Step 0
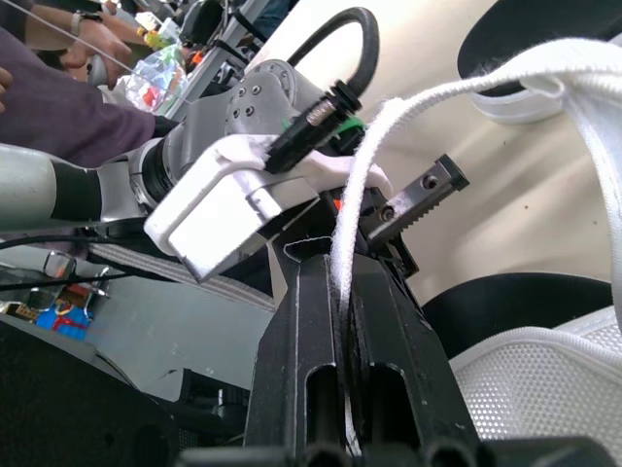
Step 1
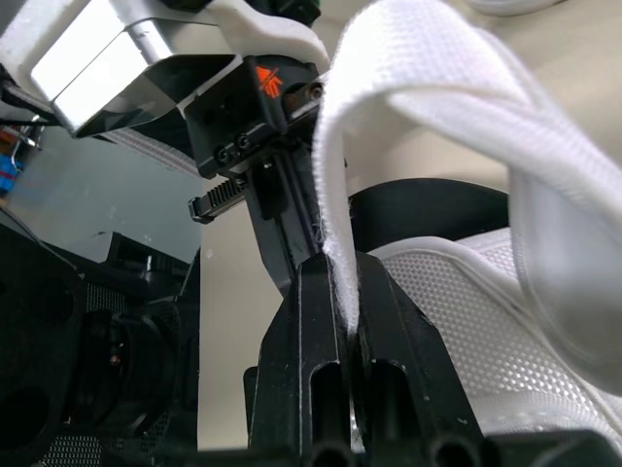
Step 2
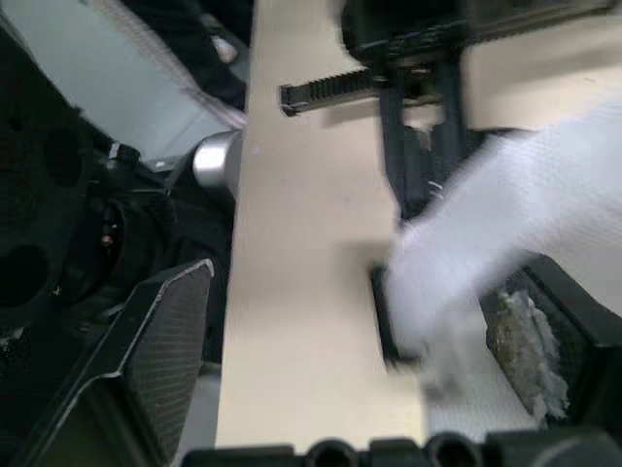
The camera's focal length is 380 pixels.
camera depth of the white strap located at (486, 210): 7.9 cm
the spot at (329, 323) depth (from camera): 18.2 cm
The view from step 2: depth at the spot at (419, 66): 12.8 cm
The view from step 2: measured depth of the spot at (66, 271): 23.1 cm
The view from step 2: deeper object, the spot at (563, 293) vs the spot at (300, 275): the spot at (300, 275)
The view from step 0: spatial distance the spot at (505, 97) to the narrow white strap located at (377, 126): 12.5 cm
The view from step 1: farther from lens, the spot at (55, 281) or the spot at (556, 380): the spot at (55, 281)
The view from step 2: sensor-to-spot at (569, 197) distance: 7.6 cm
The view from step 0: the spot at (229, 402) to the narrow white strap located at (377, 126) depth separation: 46.2 cm
